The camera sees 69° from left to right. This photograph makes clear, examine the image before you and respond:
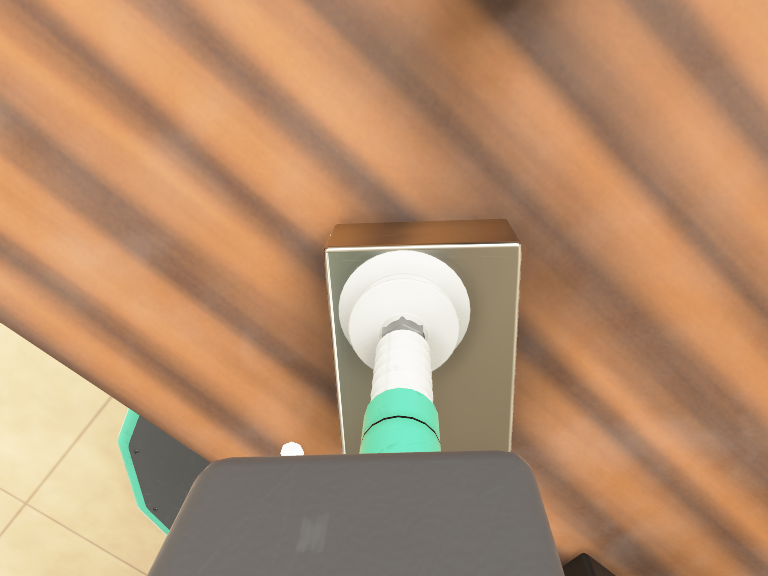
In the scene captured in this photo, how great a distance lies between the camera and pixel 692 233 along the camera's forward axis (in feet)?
0.683

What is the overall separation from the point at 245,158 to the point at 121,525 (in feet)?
4.644

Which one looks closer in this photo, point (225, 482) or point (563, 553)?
point (225, 482)

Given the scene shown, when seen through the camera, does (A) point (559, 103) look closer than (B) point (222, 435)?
Yes

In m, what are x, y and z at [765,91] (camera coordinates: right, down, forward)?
(0.129, -0.066, 0.188)

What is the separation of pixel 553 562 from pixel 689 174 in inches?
7.74

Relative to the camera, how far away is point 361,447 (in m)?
0.120

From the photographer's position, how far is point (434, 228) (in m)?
0.199

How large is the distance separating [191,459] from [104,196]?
819mm

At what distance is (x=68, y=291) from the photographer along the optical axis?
22.9cm

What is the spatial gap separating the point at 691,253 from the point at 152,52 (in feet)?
0.685

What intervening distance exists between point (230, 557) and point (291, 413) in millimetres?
211

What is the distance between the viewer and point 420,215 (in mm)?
210

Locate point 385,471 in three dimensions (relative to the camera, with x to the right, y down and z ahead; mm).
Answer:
(0, 16, 49)

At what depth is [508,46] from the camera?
0.611 ft

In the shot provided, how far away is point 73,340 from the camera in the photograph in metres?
0.238

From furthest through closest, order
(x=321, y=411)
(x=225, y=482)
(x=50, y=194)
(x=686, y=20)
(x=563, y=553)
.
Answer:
1. (x=563, y=553)
2. (x=321, y=411)
3. (x=50, y=194)
4. (x=686, y=20)
5. (x=225, y=482)

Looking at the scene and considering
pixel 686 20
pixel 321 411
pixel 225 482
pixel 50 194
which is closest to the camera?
pixel 225 482

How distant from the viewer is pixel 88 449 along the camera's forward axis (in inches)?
49.31

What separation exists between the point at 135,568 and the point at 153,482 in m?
0.613

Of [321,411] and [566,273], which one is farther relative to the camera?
[321,411]

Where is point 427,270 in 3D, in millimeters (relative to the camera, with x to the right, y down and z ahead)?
(14, -6, 181)

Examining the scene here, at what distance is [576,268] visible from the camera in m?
0.215
